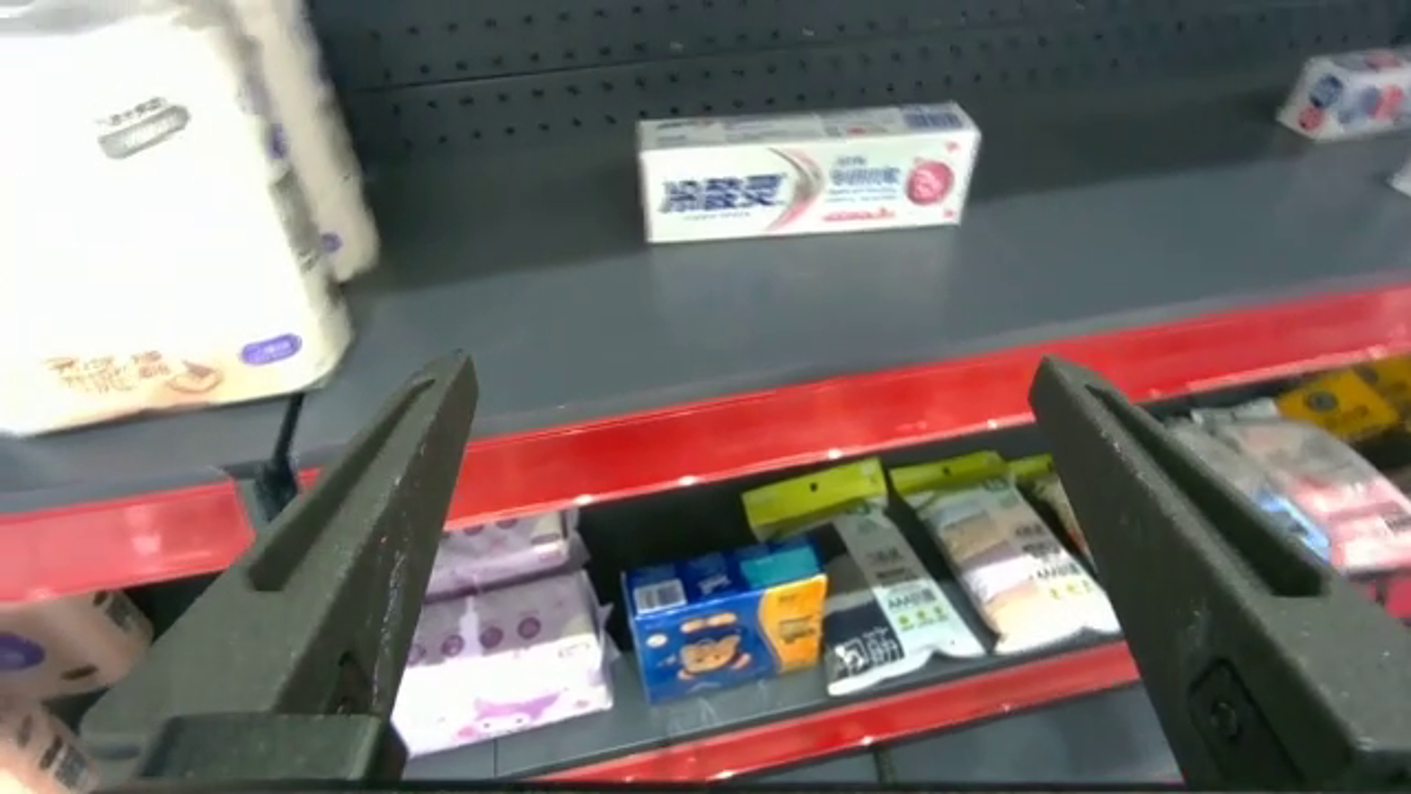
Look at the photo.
- Can you estimate how wide the white toothpaste box actually is? (in millimeters) Format: JSON
- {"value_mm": 69}
- How far away does the white toothpaste box sit from the point where this was shot? (in millimeters) Format: JSON
- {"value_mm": 414}
- Along its longest axis, how long is the white toothpaste box? (in millimeters) Format: JSON
- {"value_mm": 197}
